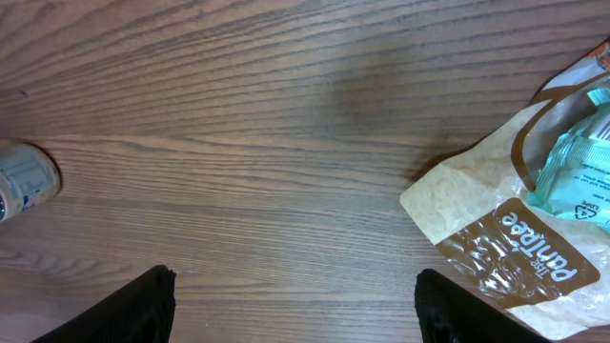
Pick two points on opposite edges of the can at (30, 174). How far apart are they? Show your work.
True size ≈ 6.7 cm
Edges: (30, 145), (30, 209)
Apparent size = 209 - 145 = 64 px
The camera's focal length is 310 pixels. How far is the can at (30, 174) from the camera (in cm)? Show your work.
Distance from the camera = focal length * true size / apparent size = 310 * 6.7 / 64 = 32.5 cm
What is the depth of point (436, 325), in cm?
8.2
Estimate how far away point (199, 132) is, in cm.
28.0
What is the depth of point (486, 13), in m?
0.198
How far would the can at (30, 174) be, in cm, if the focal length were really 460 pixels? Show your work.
Distance from the camera = focal length * true size / apparent size = 460 * 6.7 / 64 = 48.2 cm
